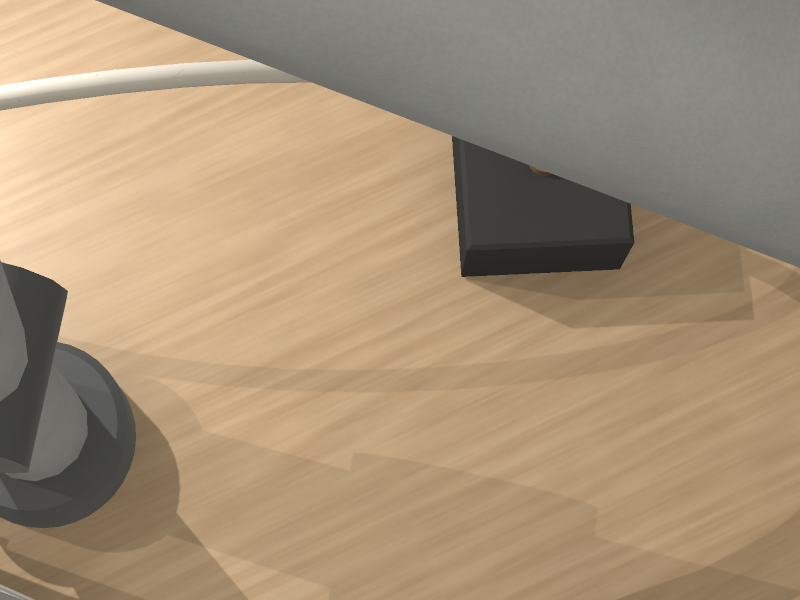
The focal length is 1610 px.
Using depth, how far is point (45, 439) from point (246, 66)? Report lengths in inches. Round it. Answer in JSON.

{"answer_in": 7}

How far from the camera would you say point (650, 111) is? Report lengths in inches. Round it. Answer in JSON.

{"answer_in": 9}

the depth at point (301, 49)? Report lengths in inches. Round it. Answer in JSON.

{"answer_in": 8}

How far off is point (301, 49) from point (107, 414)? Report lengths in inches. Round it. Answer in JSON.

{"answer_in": 21}

